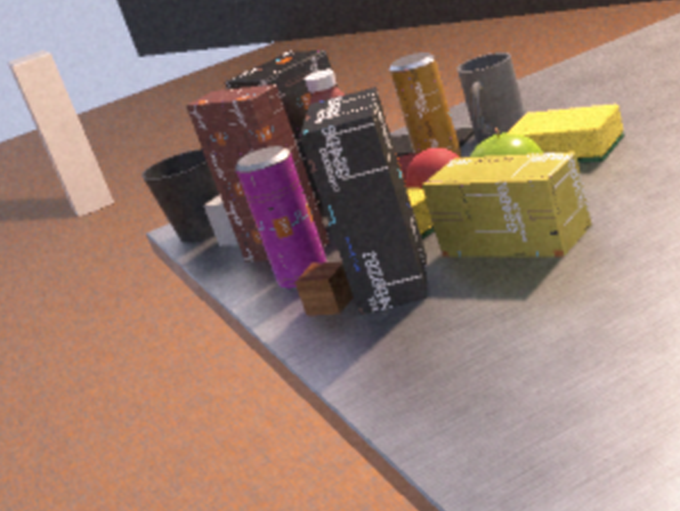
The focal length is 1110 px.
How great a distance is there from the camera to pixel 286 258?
3.584ft

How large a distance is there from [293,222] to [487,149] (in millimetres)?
205

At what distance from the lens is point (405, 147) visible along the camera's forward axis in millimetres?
1404

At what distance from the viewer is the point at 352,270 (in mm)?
994

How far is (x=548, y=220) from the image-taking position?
98.3 centimetres

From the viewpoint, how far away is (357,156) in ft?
3.124

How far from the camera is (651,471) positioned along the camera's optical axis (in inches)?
26.50

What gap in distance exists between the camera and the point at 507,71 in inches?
51.61

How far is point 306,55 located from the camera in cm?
125.2

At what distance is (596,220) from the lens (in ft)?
3.429

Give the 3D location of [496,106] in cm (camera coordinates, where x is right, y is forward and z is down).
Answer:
(18.5, 131.7, -17.8)

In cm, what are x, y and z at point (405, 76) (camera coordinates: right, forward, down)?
(7.3, 124.9, -19.9)

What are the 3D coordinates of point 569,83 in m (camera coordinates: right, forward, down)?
(0.307, 1.479, -0.232)
